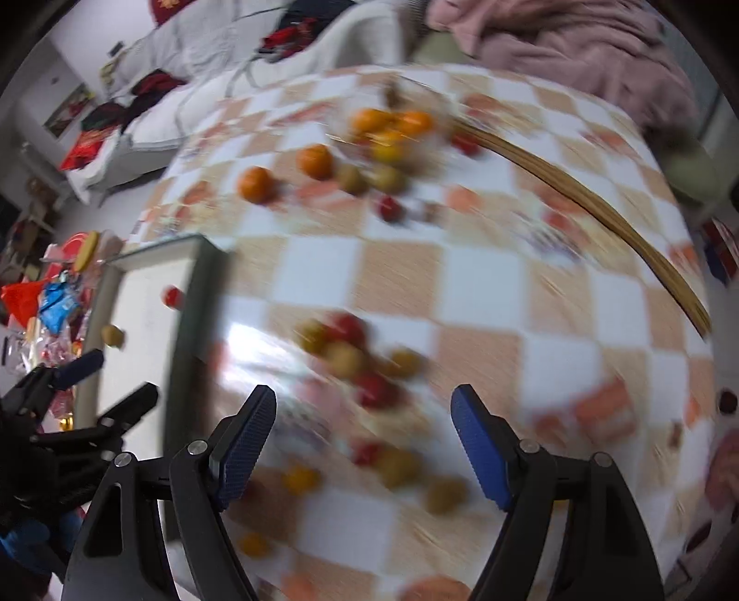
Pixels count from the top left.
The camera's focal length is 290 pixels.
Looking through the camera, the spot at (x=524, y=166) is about 21.6 centimeters away.
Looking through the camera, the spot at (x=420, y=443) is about 16.8 centimeters away.
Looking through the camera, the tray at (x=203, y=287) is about 23.2 centimeters away.
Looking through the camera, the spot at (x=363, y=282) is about 21.4 centimeters away.
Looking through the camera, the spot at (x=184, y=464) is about 6.4 centimeters away.
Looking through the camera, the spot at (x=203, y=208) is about 29.2 centimeters away.
